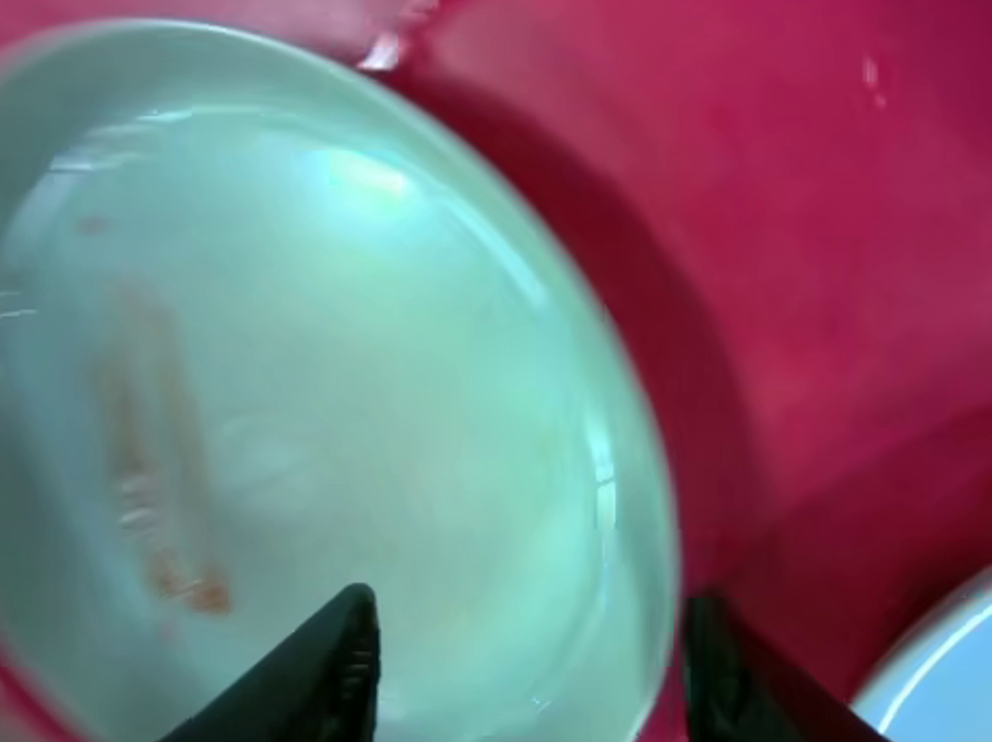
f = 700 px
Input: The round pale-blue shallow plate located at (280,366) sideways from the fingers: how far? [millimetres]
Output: Centering the tool tip on the round pale-blue shallow plate located at (280,366) calls for a sideways translation of 55 mm to the left.
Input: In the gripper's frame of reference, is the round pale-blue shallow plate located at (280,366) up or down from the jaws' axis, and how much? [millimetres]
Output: In the gripper frame, the vertical correction needed to align with the round pale-blue shallow plate located at (280,366) is 7 mm up.
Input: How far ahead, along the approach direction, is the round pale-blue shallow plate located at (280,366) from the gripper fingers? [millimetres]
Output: Measured along the approach axis, the fingertips are short of the round pale-blue shallow plate located at (280,366) by 67 mm.
